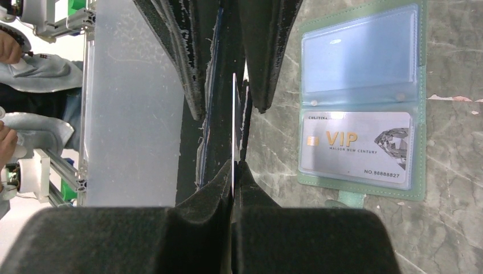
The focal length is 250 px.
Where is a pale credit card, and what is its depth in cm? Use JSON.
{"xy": [356, 145], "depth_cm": 20.9}
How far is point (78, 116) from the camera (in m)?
0.887
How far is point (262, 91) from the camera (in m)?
0.121
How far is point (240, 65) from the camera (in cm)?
30.0
